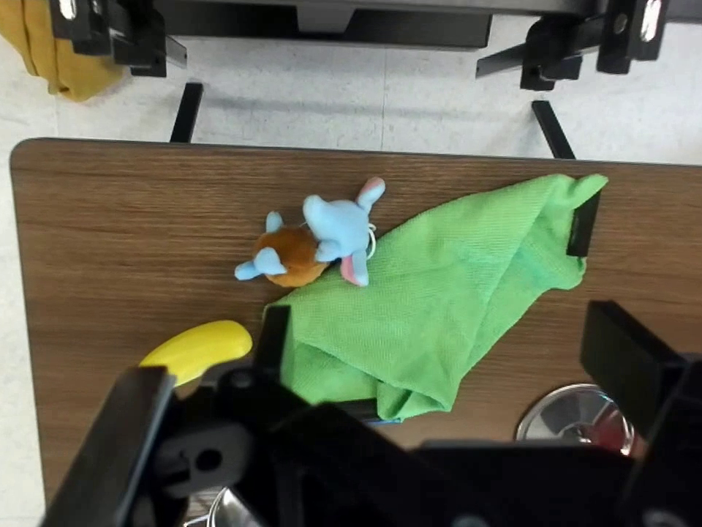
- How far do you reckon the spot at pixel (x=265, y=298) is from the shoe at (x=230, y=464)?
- Not in the image
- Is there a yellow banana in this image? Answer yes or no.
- Yes
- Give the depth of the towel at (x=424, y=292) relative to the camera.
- 14.6 inches
